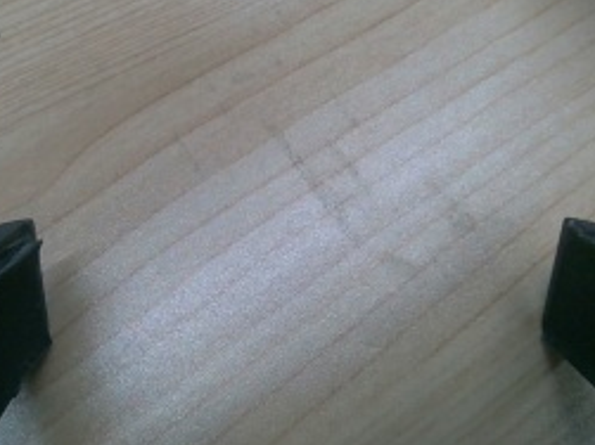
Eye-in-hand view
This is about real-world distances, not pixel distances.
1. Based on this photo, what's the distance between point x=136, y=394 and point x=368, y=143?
7.0 cm
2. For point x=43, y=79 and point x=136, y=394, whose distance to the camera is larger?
point x=43, y=79
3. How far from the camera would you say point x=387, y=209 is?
11.0 cm
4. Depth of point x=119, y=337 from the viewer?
9.6 cm
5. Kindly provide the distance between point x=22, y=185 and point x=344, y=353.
7.5 cm
